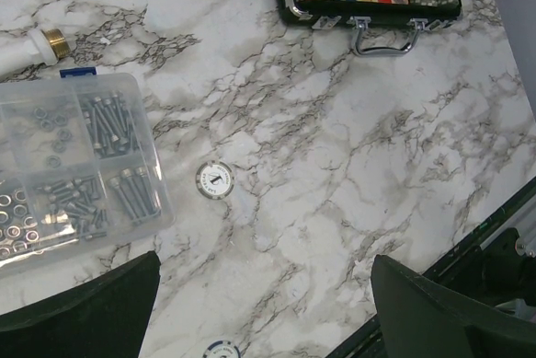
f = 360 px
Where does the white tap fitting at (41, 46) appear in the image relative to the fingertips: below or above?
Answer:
above
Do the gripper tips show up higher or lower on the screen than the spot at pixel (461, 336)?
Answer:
higher
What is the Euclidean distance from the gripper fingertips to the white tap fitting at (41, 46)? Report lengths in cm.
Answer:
~27.8cm
